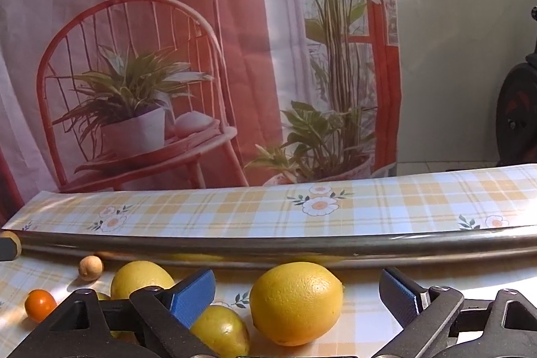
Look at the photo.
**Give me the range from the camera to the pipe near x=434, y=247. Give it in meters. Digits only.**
0.228

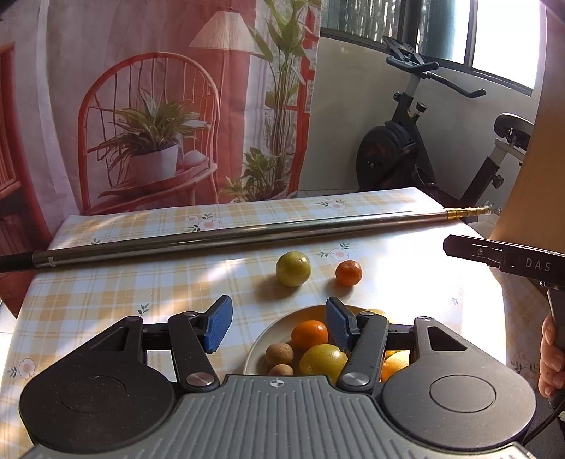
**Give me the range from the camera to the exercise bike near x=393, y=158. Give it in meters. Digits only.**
1.206

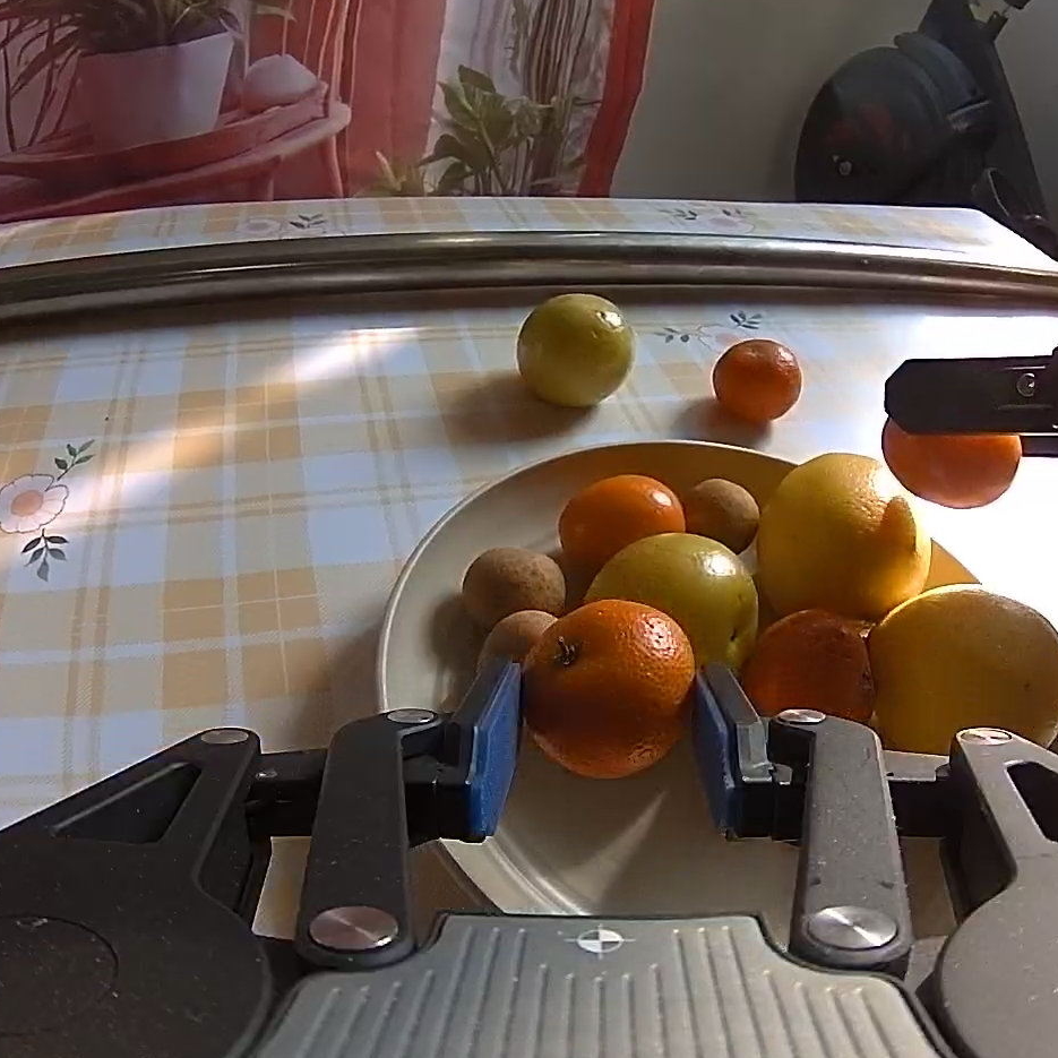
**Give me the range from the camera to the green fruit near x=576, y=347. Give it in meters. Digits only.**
0.325

